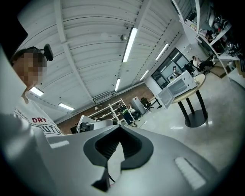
Prompt: Out of the point at [109, 72] and the point at [98, 69], which is closer in?
(A) the point at [109, 72] (B) the point at [98, 69]
Response: (B)

Prompt: Give the 3D distance separating the point at [94, 78] and the point at [85, 63].
(A) 0.97 m (B) 0.50 m
Response: (A)

Prompt: how far away is the point at [85, 63] from the camera in this shot
(A) 2.80 m (B) 4.83 m (C) 1.62 m (D) 8.34 m
Response: (C)

Prompt: Give me the range from the camera to the point at [114, 74].
(A) 0.65 m (B) 1.42 m (C) 3.10 m
Response: (C)

Prompt: What's the distance between the point at [114, 74] and the point at [95, 88]?
(A) 0.88 m (B) 1.44 m
Response: (B)

Prompt: How far is the point at [104, 80] from me, looking through this camera?
(A) 4.60 m (B) 3.08 m (C) 2.06 m (D) 1.37 m
Response: (B)

